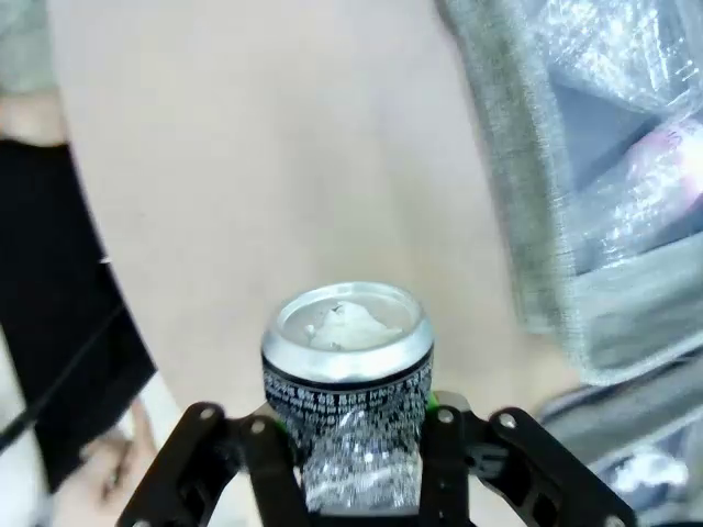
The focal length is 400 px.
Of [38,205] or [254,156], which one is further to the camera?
[38,205]

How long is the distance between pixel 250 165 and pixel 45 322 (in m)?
0.228

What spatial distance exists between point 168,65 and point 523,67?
0.712ft

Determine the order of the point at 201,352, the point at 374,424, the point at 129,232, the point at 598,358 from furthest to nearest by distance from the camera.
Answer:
the point at 201,352 → the point at 129,232 → the point at 598,358 → the point at 374,424

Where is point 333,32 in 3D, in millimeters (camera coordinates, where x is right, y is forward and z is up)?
(-13, 213, 144)

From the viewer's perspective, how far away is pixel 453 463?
3.52 inches

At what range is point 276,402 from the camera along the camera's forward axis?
10.7cm

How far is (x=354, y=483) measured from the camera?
0.342 feet

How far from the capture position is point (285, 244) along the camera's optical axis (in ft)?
0.843

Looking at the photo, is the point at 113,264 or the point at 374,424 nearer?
the point at 374,424

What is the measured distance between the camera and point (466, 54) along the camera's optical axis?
20.7 cm

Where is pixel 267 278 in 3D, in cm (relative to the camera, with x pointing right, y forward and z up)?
(-5.9, 26.5, -0.6)

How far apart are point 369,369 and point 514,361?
0.217m

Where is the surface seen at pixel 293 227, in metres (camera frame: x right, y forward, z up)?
(-0.039, 0.253, 0.027)

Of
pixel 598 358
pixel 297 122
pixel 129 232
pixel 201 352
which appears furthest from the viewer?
pixel 201 352

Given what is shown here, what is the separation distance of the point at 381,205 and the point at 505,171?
0.080 metres

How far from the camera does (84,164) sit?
245 mm

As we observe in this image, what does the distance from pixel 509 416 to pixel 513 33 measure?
0.149m

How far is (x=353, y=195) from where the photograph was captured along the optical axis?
0.804 feet

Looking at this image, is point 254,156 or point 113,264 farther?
point 113,264

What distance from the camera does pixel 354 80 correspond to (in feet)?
0.730

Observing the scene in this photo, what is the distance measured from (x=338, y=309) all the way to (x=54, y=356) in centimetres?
30.1

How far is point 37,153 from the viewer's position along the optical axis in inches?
10.76
